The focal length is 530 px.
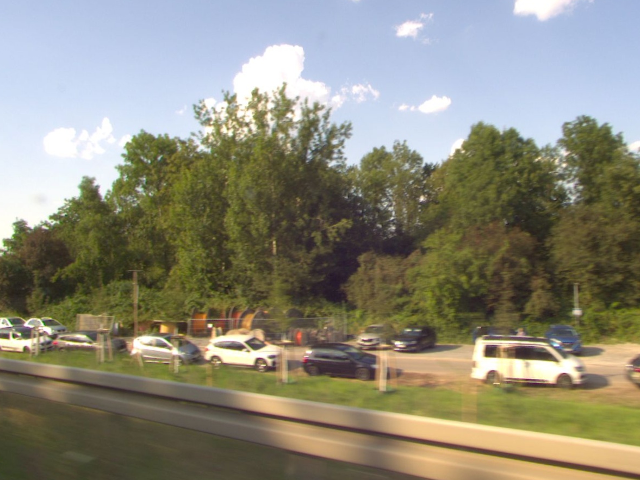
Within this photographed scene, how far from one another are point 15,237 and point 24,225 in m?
2.02

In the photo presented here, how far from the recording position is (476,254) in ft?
129

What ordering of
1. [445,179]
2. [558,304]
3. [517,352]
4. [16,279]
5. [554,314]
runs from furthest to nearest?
1. [445,179]
2. [16,279]
3. [558,304]
4. [554,314]
5. [517,352]

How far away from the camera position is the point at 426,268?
1558 inches

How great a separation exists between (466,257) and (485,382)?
16.7 meters

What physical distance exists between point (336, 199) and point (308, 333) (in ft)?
63.2

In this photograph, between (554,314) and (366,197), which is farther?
(366,197)

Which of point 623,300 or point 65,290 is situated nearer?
point 623,300

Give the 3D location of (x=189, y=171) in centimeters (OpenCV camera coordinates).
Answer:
(-1226, -617, 5262)

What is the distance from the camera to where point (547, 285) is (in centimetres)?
3773

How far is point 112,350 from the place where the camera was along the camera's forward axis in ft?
108

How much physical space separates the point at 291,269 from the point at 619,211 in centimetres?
2715

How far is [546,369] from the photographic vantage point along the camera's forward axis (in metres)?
21.9

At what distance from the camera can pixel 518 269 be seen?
3812 cm

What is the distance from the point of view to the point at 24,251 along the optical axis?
5499 centimetres

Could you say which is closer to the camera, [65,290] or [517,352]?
[517,352]

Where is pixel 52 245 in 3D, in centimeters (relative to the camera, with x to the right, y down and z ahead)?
(-2607, 69, 5516)

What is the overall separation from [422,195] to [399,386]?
39.8 m

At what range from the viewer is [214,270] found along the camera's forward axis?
50336 millimetres

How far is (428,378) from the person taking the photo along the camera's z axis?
25.3m

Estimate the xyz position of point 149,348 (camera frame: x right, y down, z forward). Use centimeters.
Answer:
(-954, 590, 3066)

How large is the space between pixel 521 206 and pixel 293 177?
22.0m

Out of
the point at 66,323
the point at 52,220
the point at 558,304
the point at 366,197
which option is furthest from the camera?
the point at 52,220
